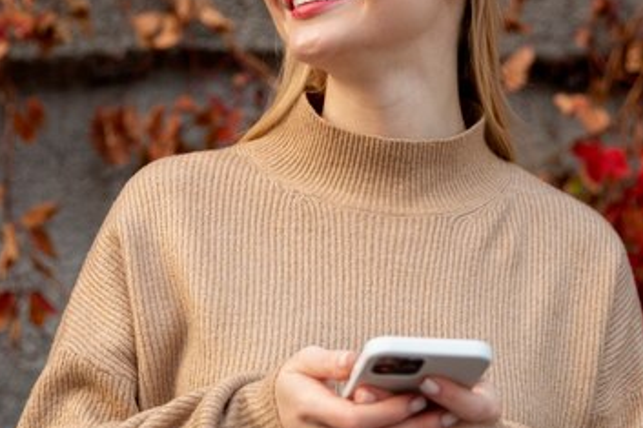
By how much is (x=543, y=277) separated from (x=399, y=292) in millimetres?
203

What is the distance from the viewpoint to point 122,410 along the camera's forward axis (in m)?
1.98

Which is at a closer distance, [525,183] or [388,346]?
[388,346]

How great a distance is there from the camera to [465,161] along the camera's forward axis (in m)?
2.19

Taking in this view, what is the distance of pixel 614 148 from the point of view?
2979 millimetres

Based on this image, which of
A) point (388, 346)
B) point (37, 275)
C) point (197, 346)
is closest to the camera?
point (388, 346)

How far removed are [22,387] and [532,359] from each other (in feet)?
4.04

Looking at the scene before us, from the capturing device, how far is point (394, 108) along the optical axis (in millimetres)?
2140

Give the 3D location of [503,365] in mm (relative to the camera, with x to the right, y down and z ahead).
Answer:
(216, 179, 2029)

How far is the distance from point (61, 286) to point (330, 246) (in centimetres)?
106

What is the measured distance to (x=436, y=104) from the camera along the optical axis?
7.15ft

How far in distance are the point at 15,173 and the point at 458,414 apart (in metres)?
1.53

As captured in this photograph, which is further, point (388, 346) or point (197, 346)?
point (197, 346)

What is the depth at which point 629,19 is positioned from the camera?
3.10 meters

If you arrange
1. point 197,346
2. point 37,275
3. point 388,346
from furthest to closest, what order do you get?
point 37,275 → point 197,346 → point 388,346

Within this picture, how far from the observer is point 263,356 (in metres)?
1.98

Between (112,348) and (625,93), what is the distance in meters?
1.41

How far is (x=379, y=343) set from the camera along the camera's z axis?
1.56 meters

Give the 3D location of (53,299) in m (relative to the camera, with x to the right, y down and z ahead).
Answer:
(-0.47, 0.15, 3.03)

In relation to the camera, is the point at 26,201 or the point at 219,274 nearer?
the point at 219,274

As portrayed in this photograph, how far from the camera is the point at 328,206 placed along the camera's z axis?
83.1 inches

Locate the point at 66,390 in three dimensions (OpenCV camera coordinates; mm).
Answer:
(-295, 204, 2011)

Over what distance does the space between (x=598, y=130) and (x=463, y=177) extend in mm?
874
